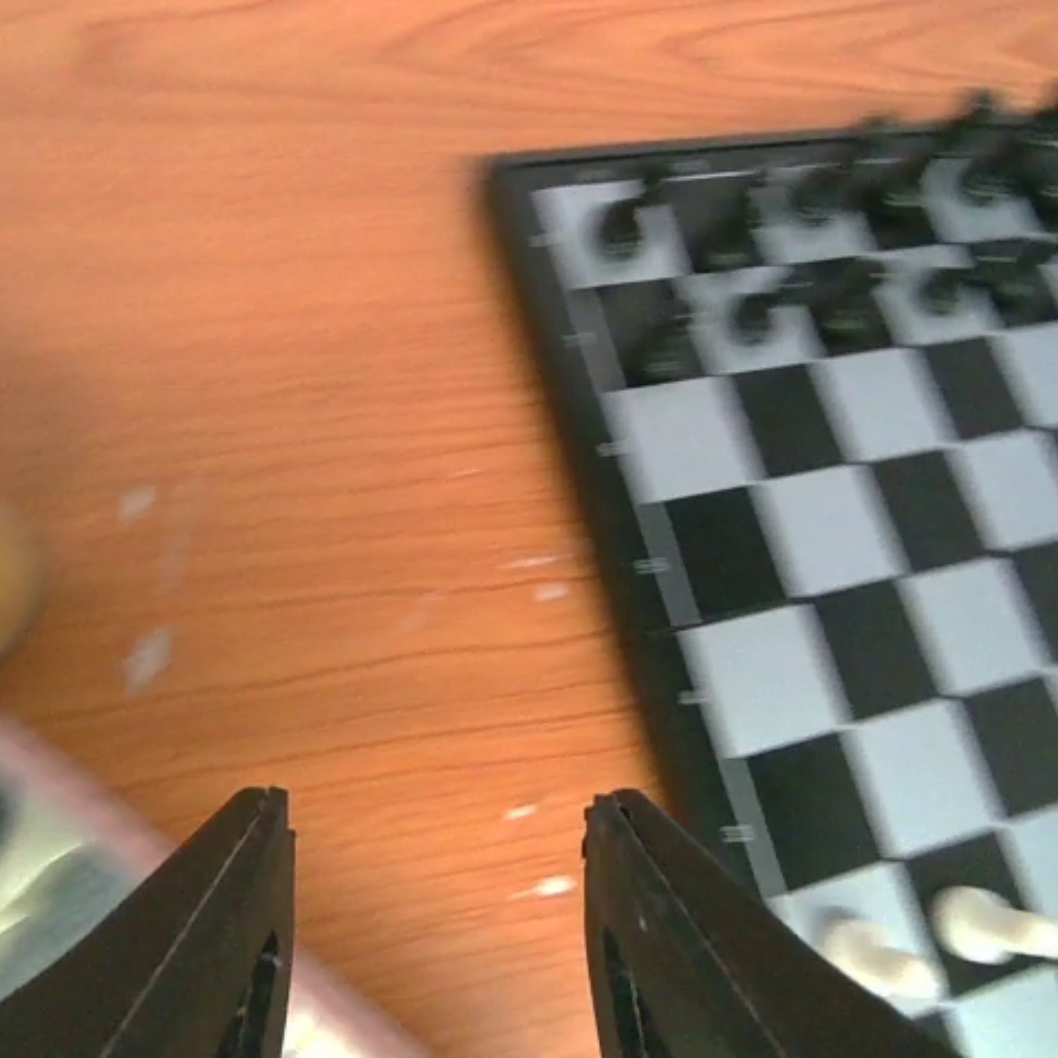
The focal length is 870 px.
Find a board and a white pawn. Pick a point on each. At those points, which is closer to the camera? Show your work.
Board: at (865, 530), depth: about 22.7 cm
White pawn: at (977, 926), depth: about 19.7 cm
Compare the depths: 19.7 < 22.7
Closer: white pawn
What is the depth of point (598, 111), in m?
0.277
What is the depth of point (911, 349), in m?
0.249
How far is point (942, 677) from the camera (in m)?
0.218
